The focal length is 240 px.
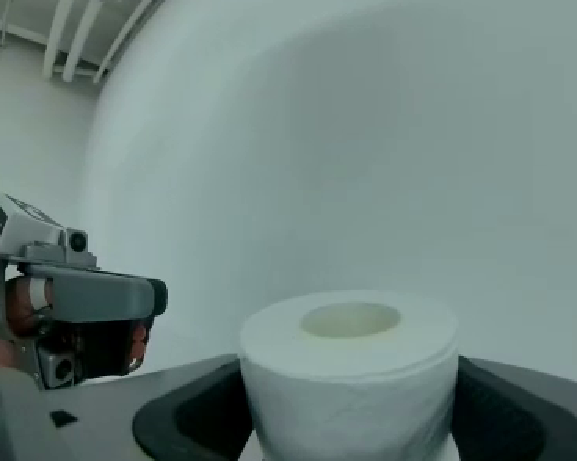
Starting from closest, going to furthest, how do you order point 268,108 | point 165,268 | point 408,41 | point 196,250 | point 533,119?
1. point 533,119
2. point 408,41
3. point 268,108
4. point 196,250
5. point 165,268

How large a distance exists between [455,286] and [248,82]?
0.373 metres

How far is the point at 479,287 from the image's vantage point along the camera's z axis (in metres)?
0.136

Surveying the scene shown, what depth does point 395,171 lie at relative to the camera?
0.609ft

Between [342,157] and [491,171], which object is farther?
[342,157]

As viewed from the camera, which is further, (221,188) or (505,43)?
(221,188)

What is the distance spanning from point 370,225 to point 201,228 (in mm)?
260

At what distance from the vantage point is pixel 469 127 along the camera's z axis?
5.82 inches

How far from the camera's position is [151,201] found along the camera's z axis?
1.627ft

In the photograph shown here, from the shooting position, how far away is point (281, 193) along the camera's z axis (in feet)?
0.866

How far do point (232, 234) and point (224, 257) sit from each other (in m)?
0.034

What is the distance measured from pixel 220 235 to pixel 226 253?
27 millimetres

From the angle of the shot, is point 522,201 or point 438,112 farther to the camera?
point 438,112

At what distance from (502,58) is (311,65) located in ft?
0.690

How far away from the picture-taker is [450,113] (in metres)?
0.158

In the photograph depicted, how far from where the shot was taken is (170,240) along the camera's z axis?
1.391 ft

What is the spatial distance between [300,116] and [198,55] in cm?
39.6

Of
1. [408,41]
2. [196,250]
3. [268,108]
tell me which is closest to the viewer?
[408,41]

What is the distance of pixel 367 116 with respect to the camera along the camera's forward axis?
207 millimetres

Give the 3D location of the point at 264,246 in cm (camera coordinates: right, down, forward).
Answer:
(-2.8, 1.9, 27.3)

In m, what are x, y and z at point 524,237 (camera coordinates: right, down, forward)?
(0.169, 0.003, 0.117)

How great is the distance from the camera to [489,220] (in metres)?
0.135

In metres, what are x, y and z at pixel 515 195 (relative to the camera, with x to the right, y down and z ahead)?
(0.165, -0.029, 0.124)
